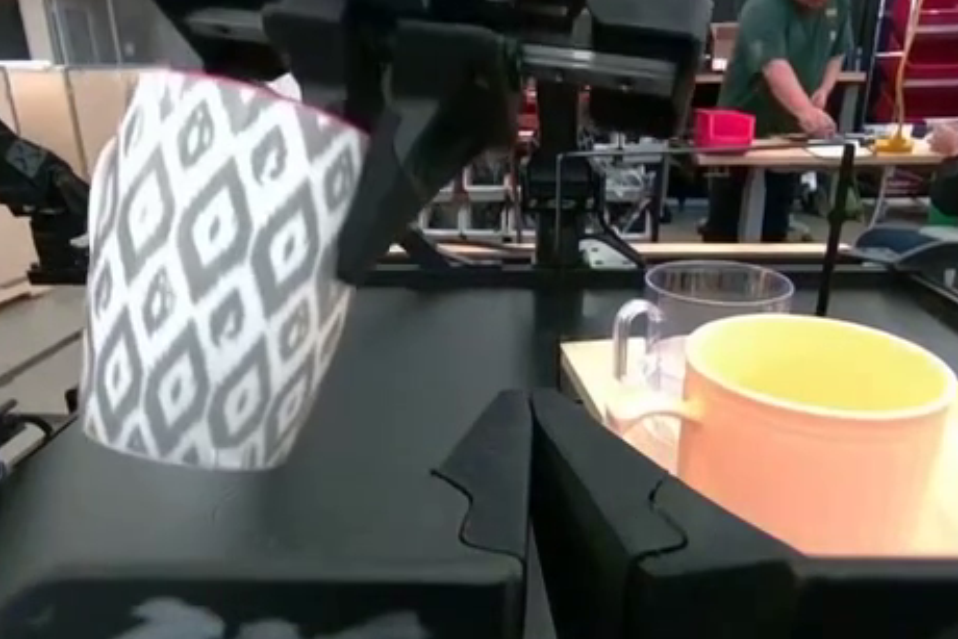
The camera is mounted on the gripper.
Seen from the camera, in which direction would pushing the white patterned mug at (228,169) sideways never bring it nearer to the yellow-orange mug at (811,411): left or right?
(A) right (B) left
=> (B) left
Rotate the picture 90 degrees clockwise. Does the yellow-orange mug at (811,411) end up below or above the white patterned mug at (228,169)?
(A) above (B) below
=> (B) below
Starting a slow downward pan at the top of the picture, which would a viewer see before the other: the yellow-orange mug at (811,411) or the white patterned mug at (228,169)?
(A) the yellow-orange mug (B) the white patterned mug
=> (B) the white patterned mug
